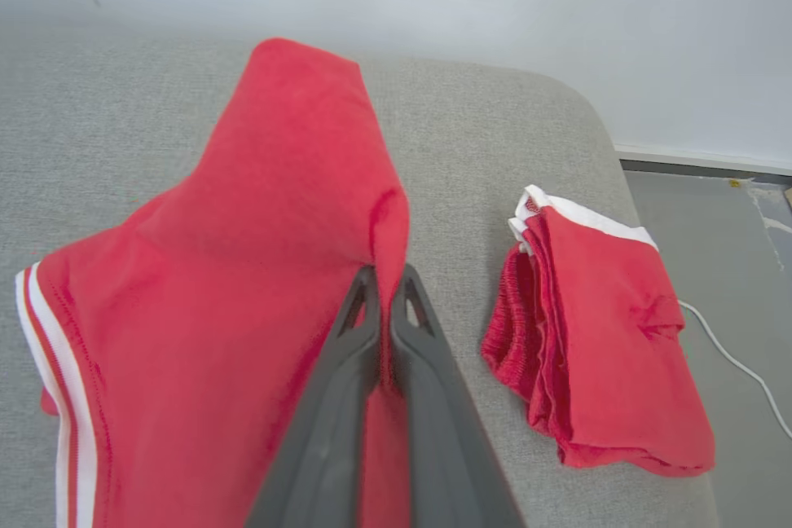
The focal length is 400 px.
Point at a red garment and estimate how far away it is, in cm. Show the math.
Position in the image: (582, 349)
Edges: (547, 195), (614, 461)
Span in the image = sqrt((614 - 547)**2 + (461 - 195)**2) = 274 px
True span ~ 16.2 cm
Distance = focal length * true span / span in the image = 400 * 16.2 / 274 = 23.6 cm
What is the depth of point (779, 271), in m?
0.821
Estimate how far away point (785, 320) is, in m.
0.774
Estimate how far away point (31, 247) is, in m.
0.228
